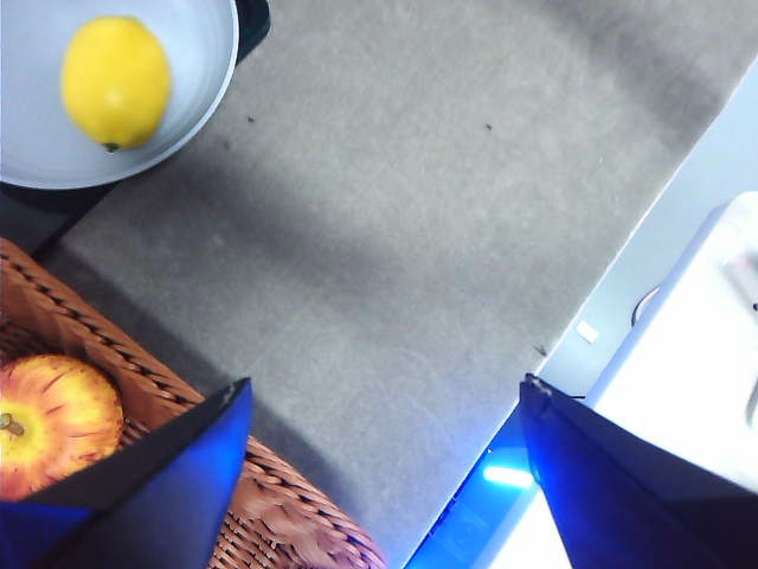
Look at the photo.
How far are the fingers' ends from the lemon? Tell me briefly.
26.5 centimeters away.
Horizontal alignment with the plate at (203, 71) requires moving which way, left or right? Tell me briefly.
Should be left.
If we only count the gripper's forward direction, how far is the plate from the fingertips? Tell me briefly.
About 27.0 centimeters along the axis.
